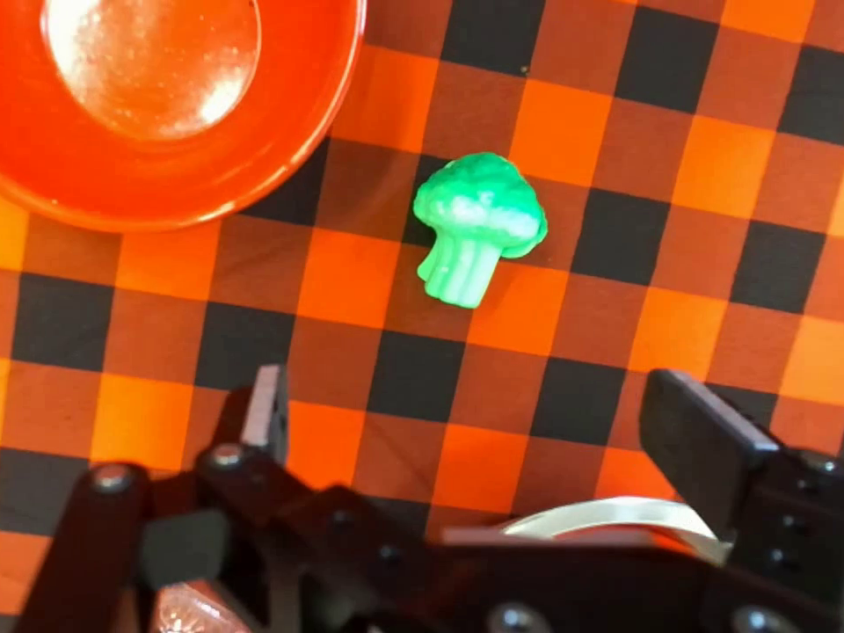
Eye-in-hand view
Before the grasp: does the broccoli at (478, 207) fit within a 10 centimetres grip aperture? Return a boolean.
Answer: True
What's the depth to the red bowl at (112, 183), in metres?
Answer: 0.258
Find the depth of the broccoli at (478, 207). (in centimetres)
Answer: 24.1
